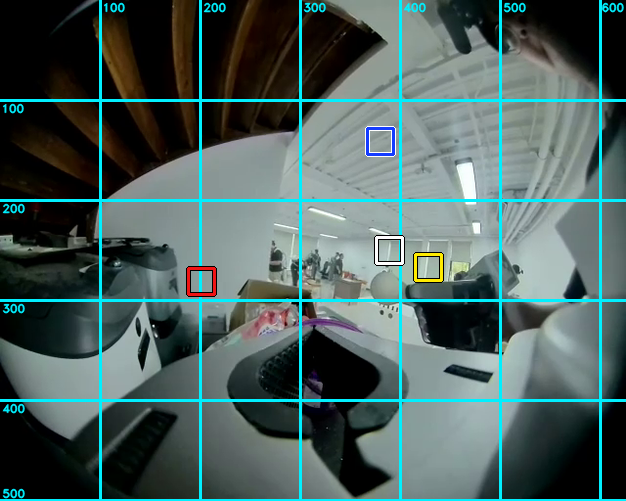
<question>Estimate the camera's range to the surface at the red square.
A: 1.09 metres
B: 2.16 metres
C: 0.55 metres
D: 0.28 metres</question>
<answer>A</answer>
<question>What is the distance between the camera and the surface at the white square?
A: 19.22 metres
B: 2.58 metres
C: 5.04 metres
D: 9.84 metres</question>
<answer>C</answer>
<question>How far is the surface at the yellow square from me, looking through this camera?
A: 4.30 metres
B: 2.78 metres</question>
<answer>A</answer>
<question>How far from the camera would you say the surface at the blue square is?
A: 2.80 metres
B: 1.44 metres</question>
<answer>B</answer>
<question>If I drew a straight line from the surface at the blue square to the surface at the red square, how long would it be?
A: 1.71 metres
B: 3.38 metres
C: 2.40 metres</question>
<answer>C</answer>
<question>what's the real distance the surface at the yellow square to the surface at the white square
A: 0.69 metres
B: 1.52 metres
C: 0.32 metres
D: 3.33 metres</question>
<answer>B</answer>
